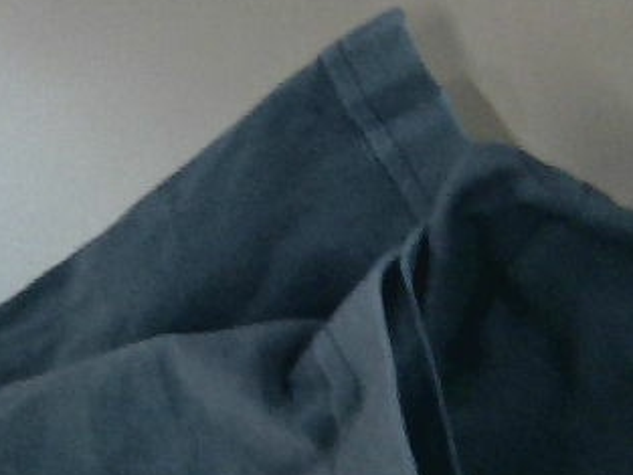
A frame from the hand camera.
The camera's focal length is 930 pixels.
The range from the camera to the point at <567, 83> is 0.248 m.
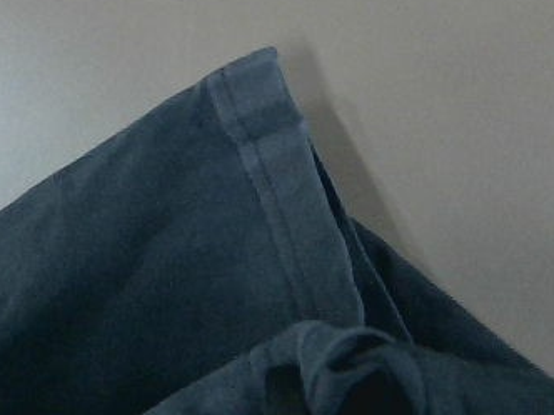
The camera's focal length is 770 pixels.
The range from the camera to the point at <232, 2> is 0.278 m.
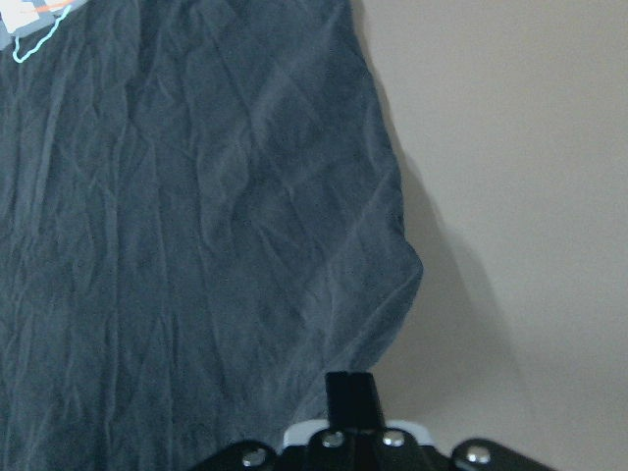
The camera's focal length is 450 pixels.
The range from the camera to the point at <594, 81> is 0.208 m.
